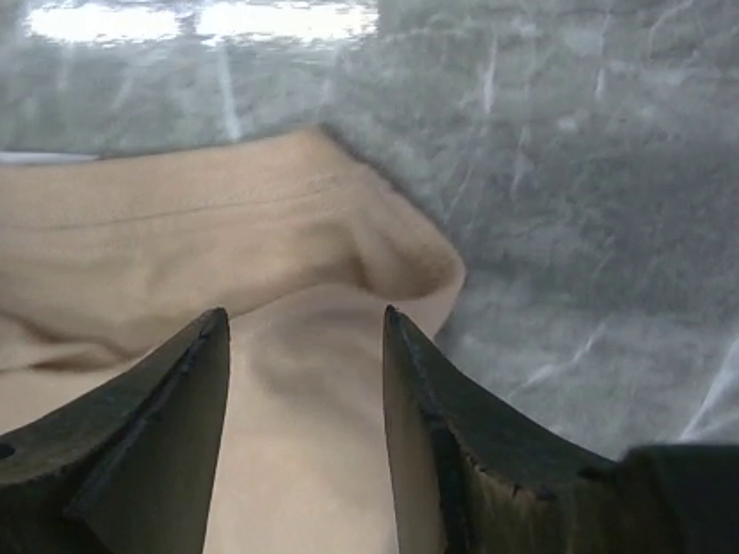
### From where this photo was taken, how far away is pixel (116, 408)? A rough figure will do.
4 inches.

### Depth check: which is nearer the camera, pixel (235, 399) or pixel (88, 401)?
Pixel (88, 401).

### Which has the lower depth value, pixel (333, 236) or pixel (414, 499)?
Pixel (414, 499).

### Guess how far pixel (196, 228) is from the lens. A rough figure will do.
7 inches.

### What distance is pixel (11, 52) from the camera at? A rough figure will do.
7 inches.

